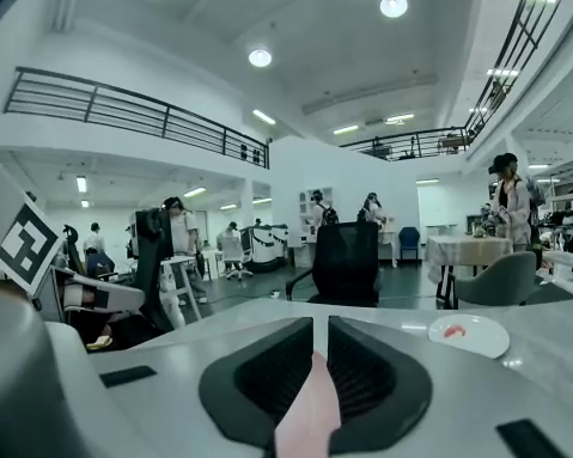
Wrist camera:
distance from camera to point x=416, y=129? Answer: About 6.11 meters
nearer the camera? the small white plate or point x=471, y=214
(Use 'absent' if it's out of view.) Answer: The small white plate
